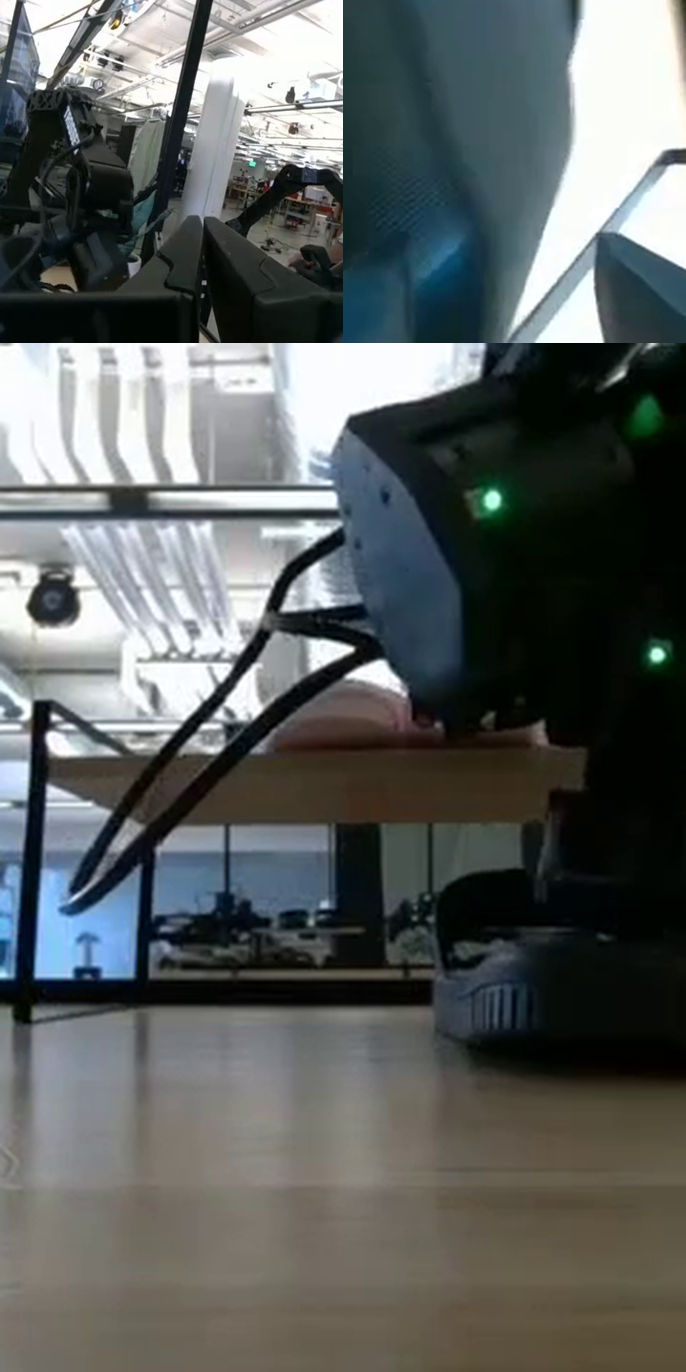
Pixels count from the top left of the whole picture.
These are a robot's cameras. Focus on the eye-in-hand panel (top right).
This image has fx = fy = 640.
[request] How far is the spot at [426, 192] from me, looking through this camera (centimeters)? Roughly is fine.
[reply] 11 cm
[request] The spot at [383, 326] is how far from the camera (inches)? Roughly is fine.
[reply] 3 in
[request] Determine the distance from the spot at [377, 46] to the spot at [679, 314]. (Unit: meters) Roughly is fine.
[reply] 0.06 m
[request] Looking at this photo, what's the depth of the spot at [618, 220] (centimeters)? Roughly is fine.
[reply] 33 cm
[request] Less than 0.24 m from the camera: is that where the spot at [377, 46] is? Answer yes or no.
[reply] yes
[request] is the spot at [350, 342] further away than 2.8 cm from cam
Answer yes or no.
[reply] yes
